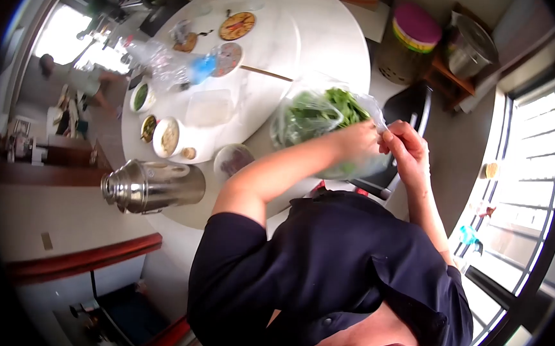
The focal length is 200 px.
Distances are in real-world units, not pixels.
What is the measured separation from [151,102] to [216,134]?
0.406 meters

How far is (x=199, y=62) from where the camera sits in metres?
0.579

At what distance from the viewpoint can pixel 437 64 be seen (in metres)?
0.742

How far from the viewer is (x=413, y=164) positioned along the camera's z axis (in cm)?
24.3

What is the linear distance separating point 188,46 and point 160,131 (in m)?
0.413

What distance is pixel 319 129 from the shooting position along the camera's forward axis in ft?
1.357

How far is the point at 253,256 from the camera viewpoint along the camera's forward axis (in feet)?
0.710

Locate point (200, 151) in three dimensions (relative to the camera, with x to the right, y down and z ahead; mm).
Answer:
(-281, -73, 675)

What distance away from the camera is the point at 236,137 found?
63.7cm

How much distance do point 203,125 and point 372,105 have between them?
57.5cm

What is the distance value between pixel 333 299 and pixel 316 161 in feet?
0.838

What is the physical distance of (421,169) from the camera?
0.792 ft

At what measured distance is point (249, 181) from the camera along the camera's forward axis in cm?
35.3

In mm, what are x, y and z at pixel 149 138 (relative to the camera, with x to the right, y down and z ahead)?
(-527, -132, 678)

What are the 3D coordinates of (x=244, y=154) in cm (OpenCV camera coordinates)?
(-10.1, -5.6, 59.4)

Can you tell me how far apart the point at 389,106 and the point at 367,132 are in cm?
42.4

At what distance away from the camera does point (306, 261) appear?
20.6 cm

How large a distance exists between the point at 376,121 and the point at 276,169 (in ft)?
0.638
